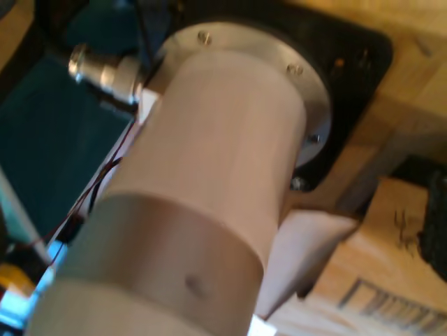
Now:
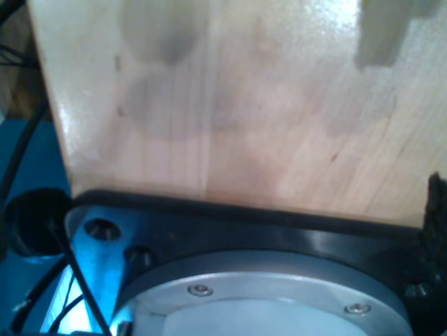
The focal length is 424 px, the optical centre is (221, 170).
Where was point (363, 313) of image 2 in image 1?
[298, 74]
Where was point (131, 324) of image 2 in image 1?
[164, 65]
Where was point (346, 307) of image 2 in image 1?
[288, 67]
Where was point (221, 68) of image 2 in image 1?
out of view
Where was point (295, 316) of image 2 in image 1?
[257, 68]
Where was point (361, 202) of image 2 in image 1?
out of view
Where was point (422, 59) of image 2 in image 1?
out of view
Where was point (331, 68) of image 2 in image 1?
out of view
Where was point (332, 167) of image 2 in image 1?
out of view
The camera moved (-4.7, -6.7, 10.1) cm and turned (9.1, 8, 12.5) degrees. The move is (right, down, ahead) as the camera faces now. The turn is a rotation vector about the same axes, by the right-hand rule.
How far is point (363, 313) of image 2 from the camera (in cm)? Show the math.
Same point in image 1: (298, 74)
Lens distortion: small
Corrected for the turn = (298, 74) rotated by (-9.1, -8, -12.5) degrees = (223, 136)
Parallax in y = 136 - 313 = -177 px
Pixels from centre = 136 - 170 = -34 px
Depth = (focal length · move down - pixels from centre · move ahead) / parallax = (424 · (-6.7) - (-34) · 10.1) / (-177) = (-2840.8 - (-343.4)) / (-177) = -2497.4 / (-177) = 14.1 cm
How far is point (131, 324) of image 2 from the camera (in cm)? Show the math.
Same point in image 1: (164, 65)
Lens distortion: small
Corrected for the turn = (164, 65) rotated by (-9.1, -8, -12.5) degrees = (90, 153)
Parallax in y = 153 - 324 = -171 px
Pixels from centre = 153 - 170 = -17 px
Depth = (focal length · move down - pixels from centre · move ahead) / parallax = (424 · (-6.7) - (-17) · 10.1) / (-171) = (-2840.8 - (-171.7)) / (-171) = -2669.1 / (-171) = 15.6 cm
